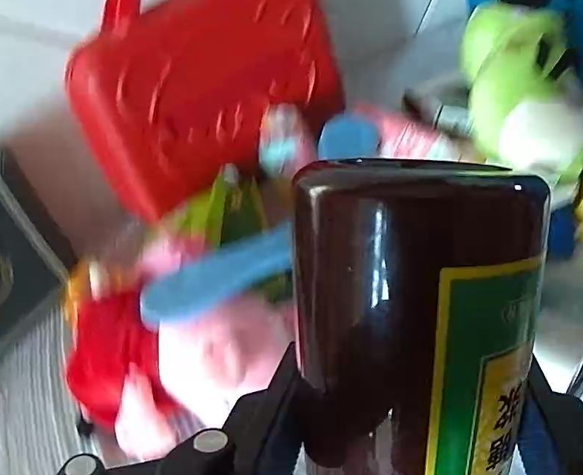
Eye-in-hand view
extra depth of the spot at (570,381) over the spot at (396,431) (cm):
15.0
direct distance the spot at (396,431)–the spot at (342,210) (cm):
4.0
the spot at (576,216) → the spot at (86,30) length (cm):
58.9
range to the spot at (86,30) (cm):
49.7
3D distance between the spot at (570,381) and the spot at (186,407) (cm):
25.7
